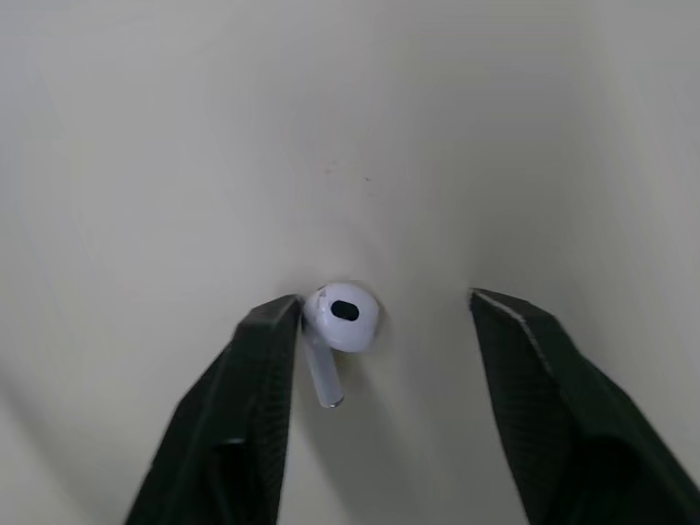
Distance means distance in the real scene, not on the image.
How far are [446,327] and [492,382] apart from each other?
2.0cm

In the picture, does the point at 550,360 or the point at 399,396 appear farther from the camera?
the point at 399,396

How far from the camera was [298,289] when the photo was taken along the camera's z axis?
0.351 feet

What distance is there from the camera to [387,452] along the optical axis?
11.5 cm

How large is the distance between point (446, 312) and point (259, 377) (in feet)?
0.175

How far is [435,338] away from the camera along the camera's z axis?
0.108m

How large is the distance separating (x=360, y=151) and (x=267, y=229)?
1.14 inches

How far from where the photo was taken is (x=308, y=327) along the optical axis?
0.344 feet

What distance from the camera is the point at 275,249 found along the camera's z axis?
10.5cm

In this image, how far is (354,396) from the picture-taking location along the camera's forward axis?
113mm

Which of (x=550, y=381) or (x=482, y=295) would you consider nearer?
(x=550, y=381)

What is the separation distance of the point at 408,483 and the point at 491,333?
0.053 meters

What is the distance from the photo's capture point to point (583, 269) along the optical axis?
103 millimetres

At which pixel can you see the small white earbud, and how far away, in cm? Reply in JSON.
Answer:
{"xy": [341, 316], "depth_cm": 10.2}

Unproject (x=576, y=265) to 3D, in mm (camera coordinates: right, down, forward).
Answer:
(54, 0, 103)

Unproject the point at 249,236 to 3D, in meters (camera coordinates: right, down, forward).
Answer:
(-0.025, -0.007, 0.104)

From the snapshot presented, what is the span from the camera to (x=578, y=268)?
0.338 feet
